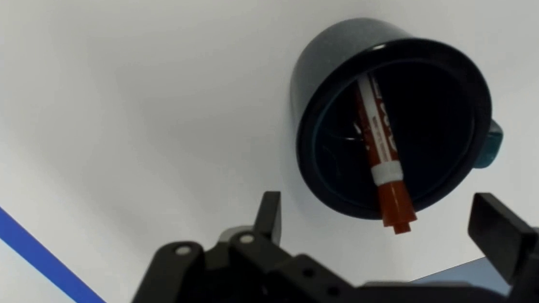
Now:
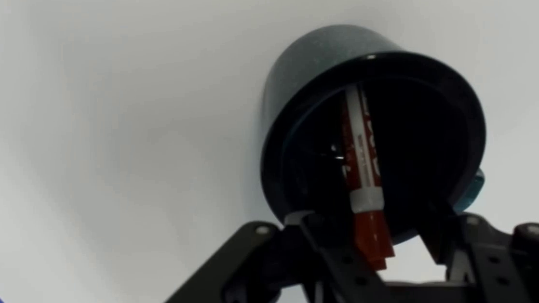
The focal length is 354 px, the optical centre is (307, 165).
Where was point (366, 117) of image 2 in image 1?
[378, 100]
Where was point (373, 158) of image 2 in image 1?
[389, 135]
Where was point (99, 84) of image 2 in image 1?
[151, 110]
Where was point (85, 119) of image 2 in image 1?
[144, 141]
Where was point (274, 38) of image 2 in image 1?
[290, 42]
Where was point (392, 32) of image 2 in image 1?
[394, 15]
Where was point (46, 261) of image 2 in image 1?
[132, 265]
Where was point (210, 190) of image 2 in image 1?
[256, 185]
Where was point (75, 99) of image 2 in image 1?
[135, 126]
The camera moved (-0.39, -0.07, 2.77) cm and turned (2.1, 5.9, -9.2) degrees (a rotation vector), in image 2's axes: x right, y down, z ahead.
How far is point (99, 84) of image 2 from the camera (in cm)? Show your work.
Same point in image 1: (151, 110)
Lens distortion: small
With the camera's turn undone = (151, 110) rotated by (-2.1, -5.9, 9.2) degrees = (117, 92)
Shift in x = 117 - 99 = 18 px
Pixels from centre = 117 - 307 = -190 px
Depth = (focal length · move right - pixels from centre · move ahead) / shift = (354 · (-0.39) - (-190) · 2.77) / 18 = (-138.06 - (-526.3)) / 18 = 388.24 / 18 = 21.6 cm
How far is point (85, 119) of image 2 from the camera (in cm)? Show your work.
Same point in image 1: (144, 141)
Lens distortion: small
With the camera's turn undone = (144, 141) rotated by (-2.1, -5.9, 9.2) degrees = (104, 123)
Shift in x = 104 - 85 = 19 px
Pixels from centre = 104 - 307 = -203 px
Depth = (focal length · move right - pixels from centre · move ahead) / shift = (354 · (-0.39) - (-203) · 2.77) / 19 = (-138.06 - (-562.31)) / 19 = 424.25 / 19 = 22.3 cm
